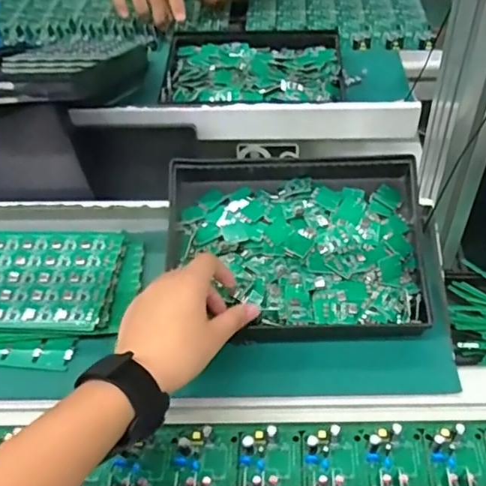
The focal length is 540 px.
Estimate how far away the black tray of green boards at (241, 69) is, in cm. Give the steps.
Edges: (166, 70), (342, 66)
Real size ≈ 23.1 cm
Size in the image = sqrt((342 - 166)^2 + (70 - 66)^2) = 176 px
Distance = focal length * real size / size in the image = 540 * 23.1 / 176 = 70.9 cm
